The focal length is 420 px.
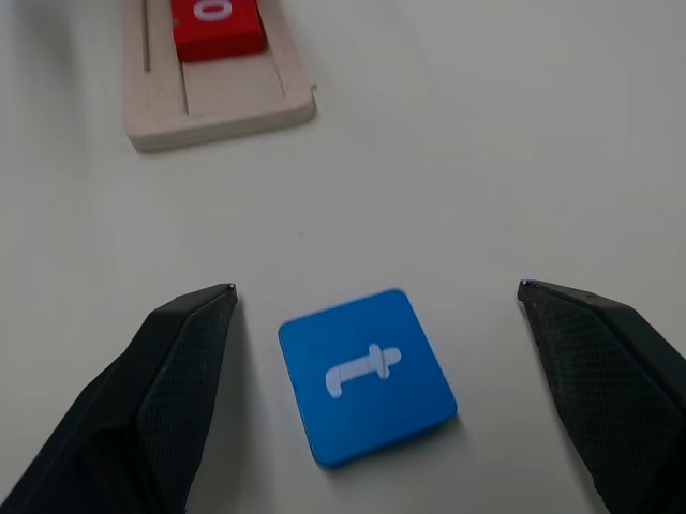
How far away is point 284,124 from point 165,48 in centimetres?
5.4

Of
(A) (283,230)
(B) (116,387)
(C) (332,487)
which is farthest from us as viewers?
(A) (283,230)

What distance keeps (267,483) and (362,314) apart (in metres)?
0.040

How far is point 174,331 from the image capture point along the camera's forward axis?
7.0cm

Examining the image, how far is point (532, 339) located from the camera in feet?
0.332

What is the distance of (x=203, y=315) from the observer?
7.9cm

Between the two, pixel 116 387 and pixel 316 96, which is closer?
pixel 116 387

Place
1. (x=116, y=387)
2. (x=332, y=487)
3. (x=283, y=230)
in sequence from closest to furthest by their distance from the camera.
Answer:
(x=116, y=387)
(x=332, y=487)
(x=283, y=230)

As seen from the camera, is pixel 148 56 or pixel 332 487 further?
pixel 148 56

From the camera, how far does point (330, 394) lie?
87mm

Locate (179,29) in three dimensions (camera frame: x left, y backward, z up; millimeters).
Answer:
(55, -147, 80)

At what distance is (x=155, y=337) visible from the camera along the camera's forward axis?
6.8cm

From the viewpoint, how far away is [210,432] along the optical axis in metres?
0.090

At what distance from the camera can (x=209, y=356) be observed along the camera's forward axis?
0.260ft

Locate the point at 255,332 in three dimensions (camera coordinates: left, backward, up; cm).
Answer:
(2.0, -10.1, -1.8)

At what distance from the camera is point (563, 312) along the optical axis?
0.083 meters

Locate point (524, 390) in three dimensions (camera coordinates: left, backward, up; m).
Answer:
(-0.042, -0.095, -0.030)

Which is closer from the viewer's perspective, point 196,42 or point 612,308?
point 612,308

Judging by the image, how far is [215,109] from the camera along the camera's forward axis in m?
0.138

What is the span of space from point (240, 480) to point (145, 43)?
14.8cm

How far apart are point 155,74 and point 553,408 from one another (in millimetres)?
153

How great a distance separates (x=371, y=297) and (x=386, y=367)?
0.017 m

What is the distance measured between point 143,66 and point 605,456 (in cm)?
16.6
